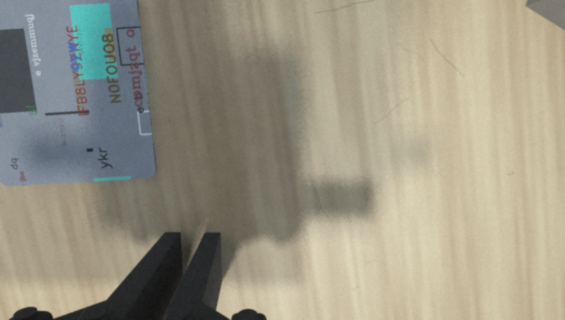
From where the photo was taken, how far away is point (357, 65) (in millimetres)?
133

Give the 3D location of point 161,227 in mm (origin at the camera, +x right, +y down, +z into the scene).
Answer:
(-43, 24, 142)

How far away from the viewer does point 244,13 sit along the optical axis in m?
0.13

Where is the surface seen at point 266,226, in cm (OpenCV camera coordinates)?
(-0.6, 2.3, 14.2)

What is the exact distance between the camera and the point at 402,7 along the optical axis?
130 millimetres

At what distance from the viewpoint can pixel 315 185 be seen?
0.458 feet

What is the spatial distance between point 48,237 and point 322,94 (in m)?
0.11

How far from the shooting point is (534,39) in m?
0.13

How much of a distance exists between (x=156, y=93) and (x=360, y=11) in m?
0.07

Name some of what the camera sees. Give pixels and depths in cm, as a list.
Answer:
- card (72, 93): 13.3 cm

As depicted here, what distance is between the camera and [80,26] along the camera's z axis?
130 millimetres

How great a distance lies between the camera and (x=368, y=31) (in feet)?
0.43

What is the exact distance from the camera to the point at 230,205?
14.1cm

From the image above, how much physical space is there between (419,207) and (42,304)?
140 mm
